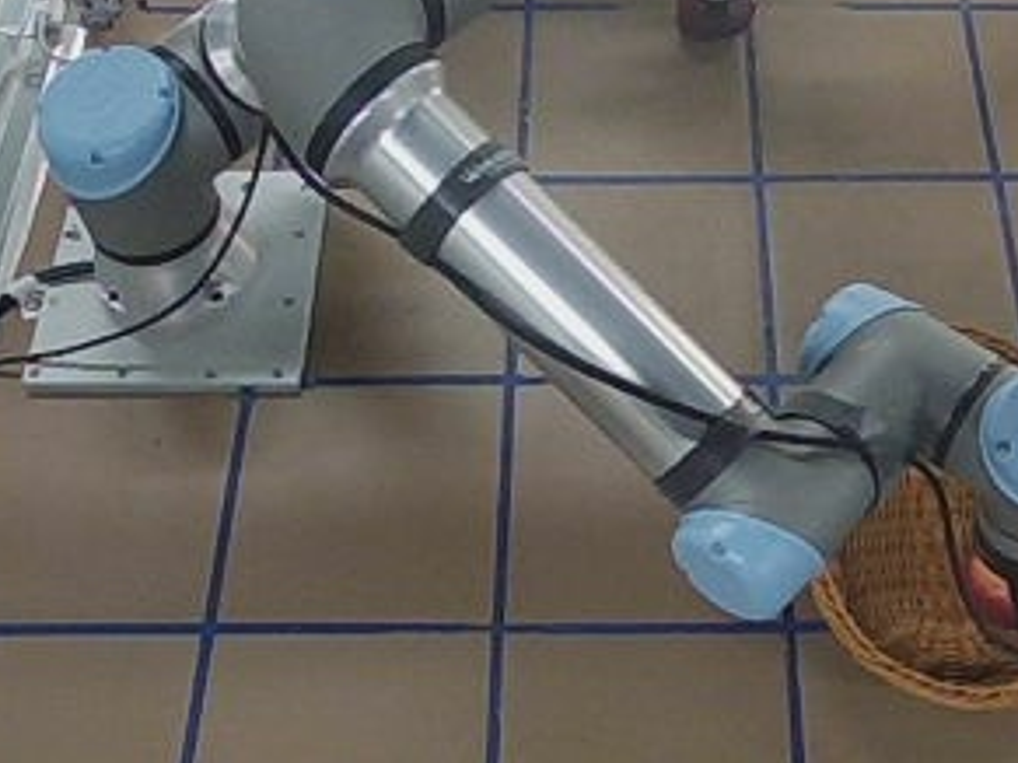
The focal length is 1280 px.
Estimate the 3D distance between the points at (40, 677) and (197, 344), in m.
0.325
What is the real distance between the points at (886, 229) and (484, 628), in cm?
55.9
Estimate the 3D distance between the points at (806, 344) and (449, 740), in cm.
45.7
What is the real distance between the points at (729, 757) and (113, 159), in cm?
68.0
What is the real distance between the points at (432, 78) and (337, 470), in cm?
51.4
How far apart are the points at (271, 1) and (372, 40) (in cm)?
5.8
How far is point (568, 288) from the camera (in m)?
0.701
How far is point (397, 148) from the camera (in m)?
0.700
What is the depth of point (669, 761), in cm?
101.0
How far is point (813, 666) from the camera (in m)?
1.049
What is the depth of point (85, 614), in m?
1.070
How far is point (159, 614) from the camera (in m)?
1.071
